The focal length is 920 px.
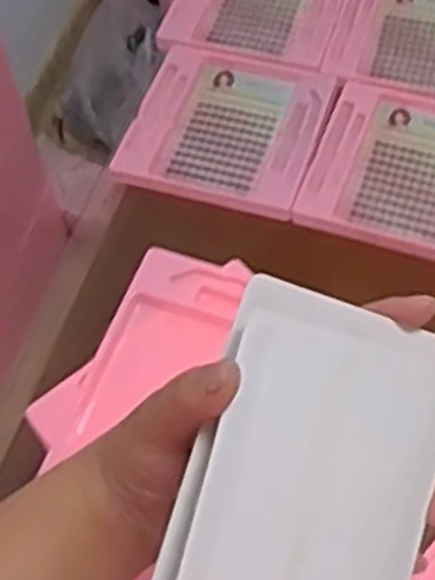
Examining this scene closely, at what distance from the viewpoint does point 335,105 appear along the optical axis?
3.157 ft

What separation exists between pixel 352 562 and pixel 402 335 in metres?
0.096

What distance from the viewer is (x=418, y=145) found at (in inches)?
37.05

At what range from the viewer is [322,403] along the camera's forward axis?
0.374m

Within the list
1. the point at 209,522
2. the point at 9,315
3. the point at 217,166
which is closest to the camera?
the point at 209,522

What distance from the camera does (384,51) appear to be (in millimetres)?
1026

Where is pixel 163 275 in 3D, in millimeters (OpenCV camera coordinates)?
(-39, -11, 676)

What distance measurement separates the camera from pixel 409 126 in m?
0.954

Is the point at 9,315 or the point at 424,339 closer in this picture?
the point at 424,339

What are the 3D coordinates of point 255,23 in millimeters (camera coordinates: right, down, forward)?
(45, -311, 1064)

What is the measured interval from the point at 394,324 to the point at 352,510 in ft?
0.258

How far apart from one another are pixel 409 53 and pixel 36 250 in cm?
98.8

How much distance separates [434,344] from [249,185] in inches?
22.06

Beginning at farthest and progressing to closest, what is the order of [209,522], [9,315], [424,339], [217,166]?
[9,315], [217,166], [424,339], [209,522]

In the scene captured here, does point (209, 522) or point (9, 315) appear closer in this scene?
point (209, 522)

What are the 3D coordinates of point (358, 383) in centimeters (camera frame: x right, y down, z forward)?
(5.8, 3.8, 37.8)

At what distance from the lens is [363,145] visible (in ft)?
3.088

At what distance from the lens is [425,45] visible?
3.404ft

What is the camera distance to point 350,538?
0.381 meters

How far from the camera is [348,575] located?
382 millimetres

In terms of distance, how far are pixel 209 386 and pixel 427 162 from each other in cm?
64.9

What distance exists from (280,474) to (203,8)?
0.814 m

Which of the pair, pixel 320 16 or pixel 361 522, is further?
pixel 320 16
